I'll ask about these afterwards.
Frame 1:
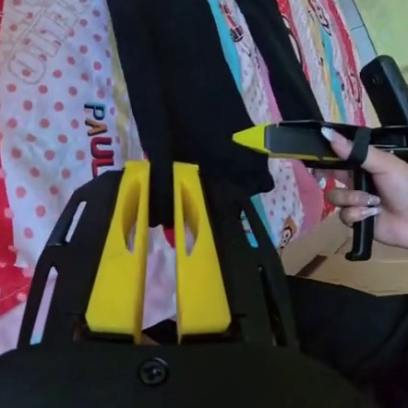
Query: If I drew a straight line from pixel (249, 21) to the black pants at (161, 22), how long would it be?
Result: 29.0 centimetres
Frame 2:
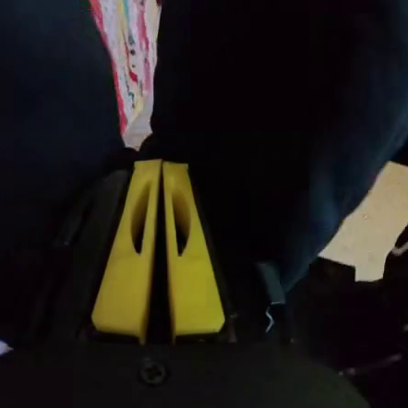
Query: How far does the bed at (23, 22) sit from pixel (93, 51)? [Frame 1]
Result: 8.2 centimetres
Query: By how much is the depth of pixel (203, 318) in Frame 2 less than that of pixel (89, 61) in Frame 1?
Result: 16.0 centimetres
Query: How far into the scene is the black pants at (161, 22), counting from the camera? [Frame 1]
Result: 27.3 centimetres
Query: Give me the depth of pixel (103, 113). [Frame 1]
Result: 24.4 centimetres
